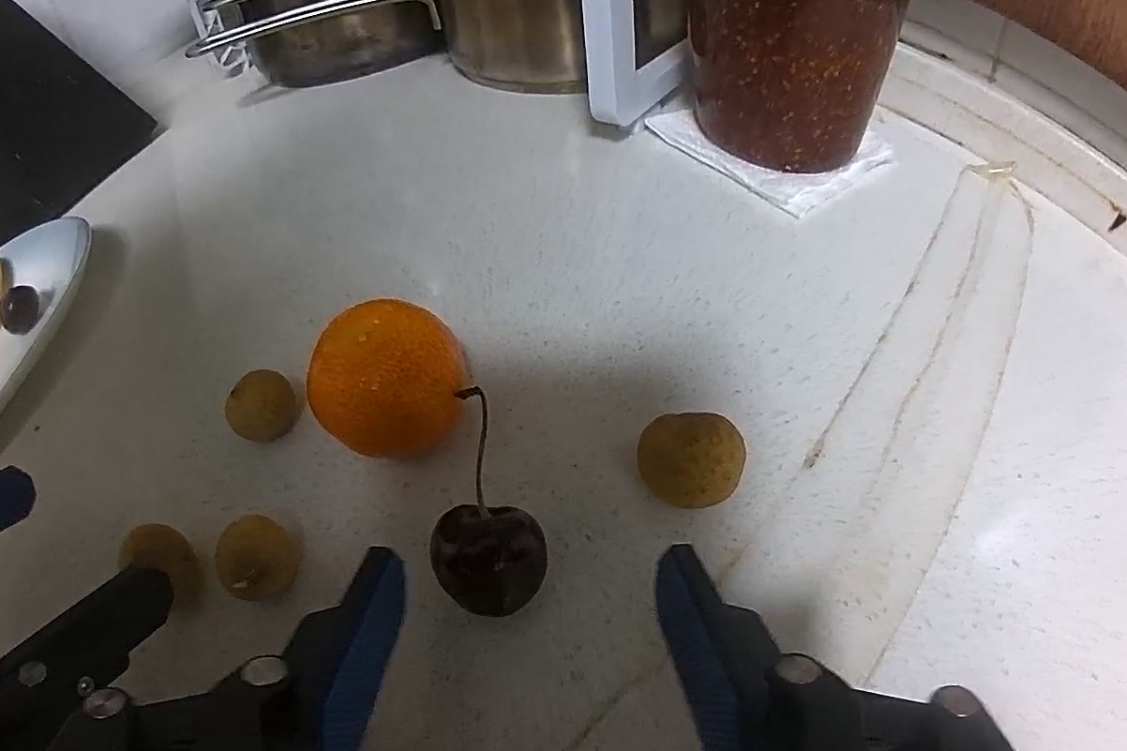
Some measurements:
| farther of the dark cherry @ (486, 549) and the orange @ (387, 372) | the orange |
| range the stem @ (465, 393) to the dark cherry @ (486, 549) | 4.8 cm |
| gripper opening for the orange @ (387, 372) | 4.5 cm |
